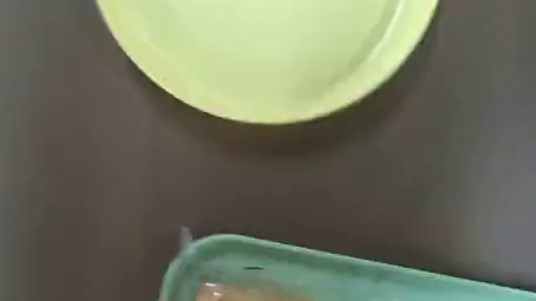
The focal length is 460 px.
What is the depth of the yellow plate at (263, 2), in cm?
23.8
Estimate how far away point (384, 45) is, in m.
0.245
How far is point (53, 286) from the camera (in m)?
0.260
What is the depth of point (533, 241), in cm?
26.8
